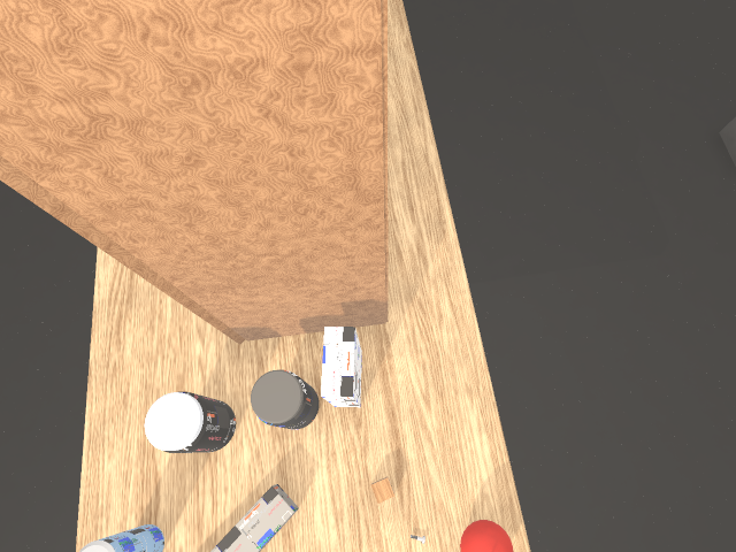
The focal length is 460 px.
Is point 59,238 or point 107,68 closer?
point 107,68

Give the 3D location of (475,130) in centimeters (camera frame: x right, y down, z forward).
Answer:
(42.8, -57.9, 183.3)

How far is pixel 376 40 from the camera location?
0.768 feet

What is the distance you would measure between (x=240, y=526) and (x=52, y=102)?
0.59 metres

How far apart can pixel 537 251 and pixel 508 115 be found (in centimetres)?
59.6

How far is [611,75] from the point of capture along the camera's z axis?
74.82 inches

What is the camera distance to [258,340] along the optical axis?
2.530 feet

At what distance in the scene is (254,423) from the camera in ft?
2.38

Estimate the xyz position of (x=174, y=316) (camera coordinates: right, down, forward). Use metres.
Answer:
(-0.333, 0.070, 0.792)

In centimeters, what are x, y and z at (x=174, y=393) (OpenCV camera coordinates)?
(-25.3, 15.4, 60.1)

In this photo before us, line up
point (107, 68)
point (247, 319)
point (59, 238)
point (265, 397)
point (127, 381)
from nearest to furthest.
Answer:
point (107, 68) < point (265, 397) < point (247, 319) < point (127, 381) < point (59, 238)

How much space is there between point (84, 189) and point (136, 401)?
528 mm

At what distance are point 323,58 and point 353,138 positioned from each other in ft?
0.23

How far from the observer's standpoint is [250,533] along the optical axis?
63.7 cm

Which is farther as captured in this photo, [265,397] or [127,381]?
[127,381]

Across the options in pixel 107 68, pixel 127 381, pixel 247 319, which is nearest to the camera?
pixel 107 68

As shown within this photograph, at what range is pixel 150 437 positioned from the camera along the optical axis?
58.3 cm

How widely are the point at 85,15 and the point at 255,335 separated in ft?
1.91

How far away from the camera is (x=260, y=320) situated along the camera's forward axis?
2.195 feet

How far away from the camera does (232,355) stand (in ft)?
2.51

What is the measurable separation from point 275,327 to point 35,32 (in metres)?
0.54

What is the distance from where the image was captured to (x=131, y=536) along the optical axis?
0.61m
